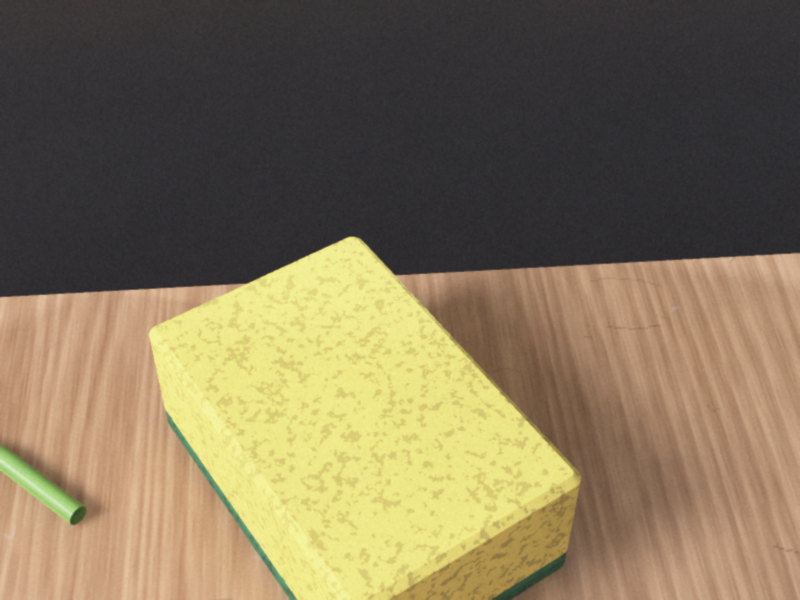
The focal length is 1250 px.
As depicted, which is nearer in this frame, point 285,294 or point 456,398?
point 456,398

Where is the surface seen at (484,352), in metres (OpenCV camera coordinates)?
(0.026, 0.016, 0.379)

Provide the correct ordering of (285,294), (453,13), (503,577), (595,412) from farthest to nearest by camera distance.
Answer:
(453,13) > (595,412) > (285,294) > (503,577)

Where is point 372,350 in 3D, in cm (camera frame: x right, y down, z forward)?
(-0.7, 1.3, 32.6)

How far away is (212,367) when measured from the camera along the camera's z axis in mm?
322

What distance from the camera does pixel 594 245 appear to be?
0.524 metres

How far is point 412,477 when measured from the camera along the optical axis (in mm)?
299

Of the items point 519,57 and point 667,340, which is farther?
point 519,57

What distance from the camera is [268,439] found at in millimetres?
306

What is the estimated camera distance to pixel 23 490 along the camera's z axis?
34.4 cm

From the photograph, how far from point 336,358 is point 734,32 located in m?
0.217

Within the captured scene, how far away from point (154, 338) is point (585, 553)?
0.127 meters

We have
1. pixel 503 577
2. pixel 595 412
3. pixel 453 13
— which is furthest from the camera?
pixel 453 13

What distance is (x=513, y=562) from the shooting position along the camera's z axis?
1.006ft

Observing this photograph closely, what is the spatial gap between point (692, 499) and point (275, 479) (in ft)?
0.392

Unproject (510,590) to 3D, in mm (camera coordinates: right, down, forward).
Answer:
(28, 74, 318)

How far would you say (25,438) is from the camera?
1.168 feet

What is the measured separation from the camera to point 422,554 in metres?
0.284

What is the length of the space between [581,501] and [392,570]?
8.0 cm

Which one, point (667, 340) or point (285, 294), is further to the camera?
point (667, 340)

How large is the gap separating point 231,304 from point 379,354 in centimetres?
4.4

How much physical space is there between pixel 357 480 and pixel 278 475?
0.019 m

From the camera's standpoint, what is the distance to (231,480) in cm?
32.0
